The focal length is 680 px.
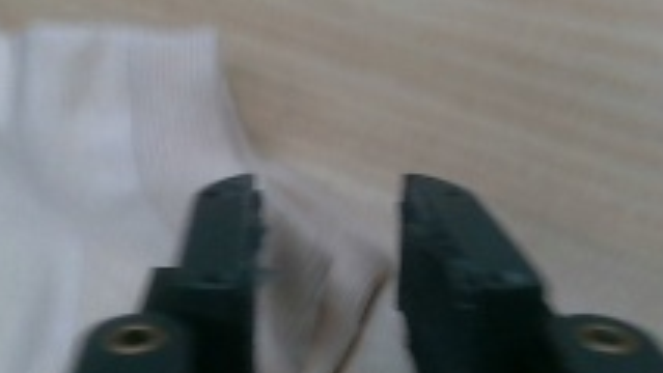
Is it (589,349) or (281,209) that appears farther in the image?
(281,209)

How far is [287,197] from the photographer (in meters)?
0.134

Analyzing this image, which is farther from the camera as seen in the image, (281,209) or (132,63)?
(132,63)

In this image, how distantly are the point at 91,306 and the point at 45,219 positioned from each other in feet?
0.094

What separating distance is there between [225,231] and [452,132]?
0.219 feet

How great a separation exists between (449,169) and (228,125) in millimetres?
45

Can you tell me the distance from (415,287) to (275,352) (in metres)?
0.029

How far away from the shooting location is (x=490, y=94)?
14.0cm

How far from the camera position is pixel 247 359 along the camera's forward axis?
0.238ft

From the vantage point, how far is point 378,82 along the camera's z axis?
0.481 ft

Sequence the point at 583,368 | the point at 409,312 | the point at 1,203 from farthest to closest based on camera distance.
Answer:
the point at 1,203, the point at 409,312, the point at 583,368

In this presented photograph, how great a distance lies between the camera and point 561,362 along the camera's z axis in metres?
0.066

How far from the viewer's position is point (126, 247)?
0.406ft

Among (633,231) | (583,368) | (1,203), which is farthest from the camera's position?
(1,203)

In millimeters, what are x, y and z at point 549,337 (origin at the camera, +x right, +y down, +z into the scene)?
(22, 15, 71)

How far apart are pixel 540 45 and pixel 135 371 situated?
11.3cm

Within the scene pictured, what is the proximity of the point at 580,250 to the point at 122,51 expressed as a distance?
0.106 m

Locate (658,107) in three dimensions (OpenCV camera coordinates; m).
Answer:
(0.061, -0.015, 0.132)

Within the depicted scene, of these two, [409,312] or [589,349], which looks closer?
[589,349]

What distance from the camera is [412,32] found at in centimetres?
15.3

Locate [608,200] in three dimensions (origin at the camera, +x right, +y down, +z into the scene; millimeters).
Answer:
(48, 3, 123)

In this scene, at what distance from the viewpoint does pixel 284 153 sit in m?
0.141

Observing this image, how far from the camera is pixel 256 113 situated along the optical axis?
0.484ft
